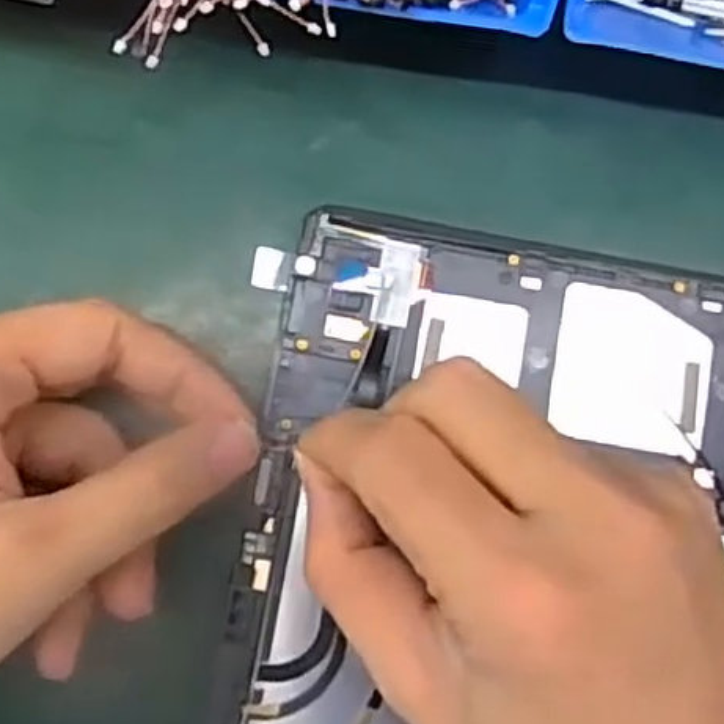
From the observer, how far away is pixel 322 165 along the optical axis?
0.304 meters

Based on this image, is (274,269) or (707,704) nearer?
(707,704)

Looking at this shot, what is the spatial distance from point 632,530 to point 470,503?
0.125 feet

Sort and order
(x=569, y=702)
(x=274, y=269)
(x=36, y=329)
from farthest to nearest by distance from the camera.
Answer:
(x=274, y=269)
(x=36, y=329)
(x=569, y=702)

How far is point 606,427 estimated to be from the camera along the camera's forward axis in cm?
27.4

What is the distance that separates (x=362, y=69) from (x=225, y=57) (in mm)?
43

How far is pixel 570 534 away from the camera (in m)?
0.219

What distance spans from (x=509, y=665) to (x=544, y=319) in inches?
4.00

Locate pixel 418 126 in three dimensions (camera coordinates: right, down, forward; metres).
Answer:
(0.018, -0.074, 0.306)

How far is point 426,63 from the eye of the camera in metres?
0.314

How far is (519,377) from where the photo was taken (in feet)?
0.899

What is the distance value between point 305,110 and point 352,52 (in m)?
0.025

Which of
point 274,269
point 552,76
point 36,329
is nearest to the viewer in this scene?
point 36,329

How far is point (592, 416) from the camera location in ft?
0.899

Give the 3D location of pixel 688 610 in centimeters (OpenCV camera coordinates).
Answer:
(7.1, 5.3, 21.9)

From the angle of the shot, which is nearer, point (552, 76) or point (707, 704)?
point (707, 704)

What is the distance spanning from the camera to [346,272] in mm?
273

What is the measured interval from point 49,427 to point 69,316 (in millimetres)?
41

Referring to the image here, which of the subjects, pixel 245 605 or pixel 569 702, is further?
pixel 245 605

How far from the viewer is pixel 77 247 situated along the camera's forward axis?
30.5 centimetres

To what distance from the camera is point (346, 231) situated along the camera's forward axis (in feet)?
0.901

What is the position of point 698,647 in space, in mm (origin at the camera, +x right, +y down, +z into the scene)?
(72, 60, 217)

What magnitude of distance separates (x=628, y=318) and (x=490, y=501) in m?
0.086
